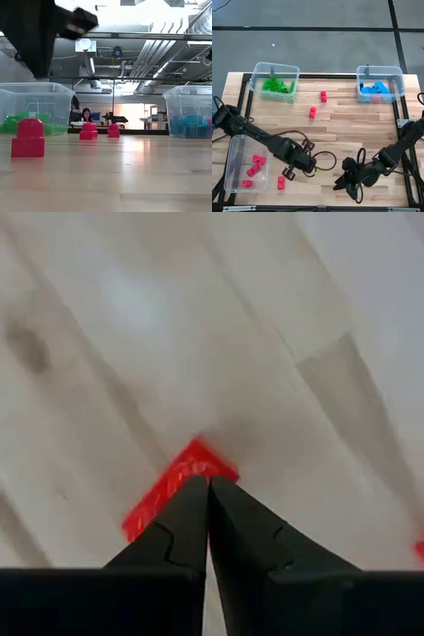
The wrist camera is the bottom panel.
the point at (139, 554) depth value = 6.1 cm
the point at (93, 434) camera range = 21.2 cm
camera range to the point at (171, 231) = 19.9 cm
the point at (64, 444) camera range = 21.3 cm
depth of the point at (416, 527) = 21.2 cm
